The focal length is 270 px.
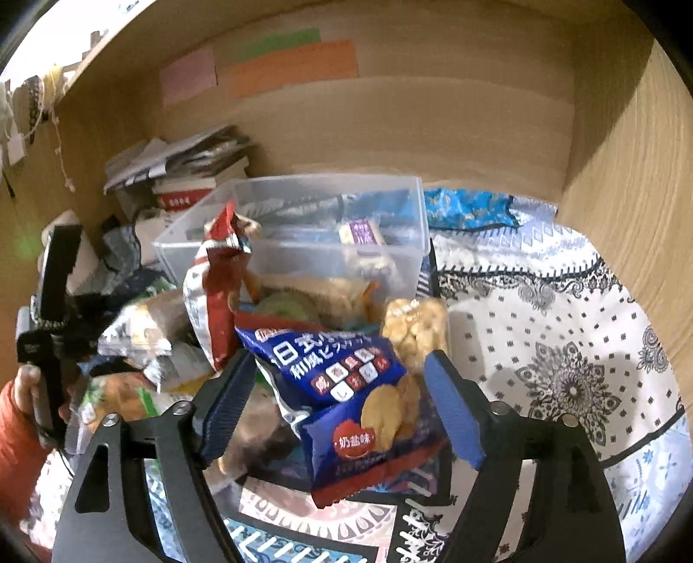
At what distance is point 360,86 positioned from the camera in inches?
11.45

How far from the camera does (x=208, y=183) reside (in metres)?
0.343

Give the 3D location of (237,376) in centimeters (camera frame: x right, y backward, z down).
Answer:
(-3.8, -8.8, 3.2)

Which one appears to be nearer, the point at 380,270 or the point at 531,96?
the point at 380,270

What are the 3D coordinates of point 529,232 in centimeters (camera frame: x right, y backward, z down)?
(25.7, -29.5, -7.5)

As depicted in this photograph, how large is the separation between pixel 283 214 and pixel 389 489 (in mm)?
351

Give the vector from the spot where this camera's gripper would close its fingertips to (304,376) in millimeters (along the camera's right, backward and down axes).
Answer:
(-16, 24, 0)

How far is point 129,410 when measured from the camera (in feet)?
0.385

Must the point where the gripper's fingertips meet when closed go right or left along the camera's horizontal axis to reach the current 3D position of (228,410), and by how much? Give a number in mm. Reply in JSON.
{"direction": "left", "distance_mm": 39}

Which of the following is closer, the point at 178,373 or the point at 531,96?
the point at 178,373

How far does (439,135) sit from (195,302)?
35.5 cm

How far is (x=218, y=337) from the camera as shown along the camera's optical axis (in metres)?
0.153

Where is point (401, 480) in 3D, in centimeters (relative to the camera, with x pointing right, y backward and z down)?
(3.3, -11.5, 10.4)

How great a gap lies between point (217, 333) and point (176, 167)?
296 millimetres

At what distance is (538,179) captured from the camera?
0.959 ft

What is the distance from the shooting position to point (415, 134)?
0.319m

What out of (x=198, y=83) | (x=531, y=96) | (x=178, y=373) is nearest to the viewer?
(x=178, y=373)

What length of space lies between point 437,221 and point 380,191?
0.092 m

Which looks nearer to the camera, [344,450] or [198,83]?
[344,450]

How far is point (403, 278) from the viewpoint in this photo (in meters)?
0.195

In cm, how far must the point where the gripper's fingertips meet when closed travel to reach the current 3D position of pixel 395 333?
5.7

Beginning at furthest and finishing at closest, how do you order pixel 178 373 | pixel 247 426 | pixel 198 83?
1. pixel 198 83
2. pixel 178 373
3. pixel 247 426

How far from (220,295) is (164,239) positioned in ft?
0.486

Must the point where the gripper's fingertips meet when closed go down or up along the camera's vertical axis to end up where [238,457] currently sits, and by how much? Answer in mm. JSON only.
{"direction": "down", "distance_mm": 57}

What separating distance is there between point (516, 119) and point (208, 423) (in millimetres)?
431

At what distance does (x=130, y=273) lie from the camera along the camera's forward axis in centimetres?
32.0

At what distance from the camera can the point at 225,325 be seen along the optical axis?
0.493 ft
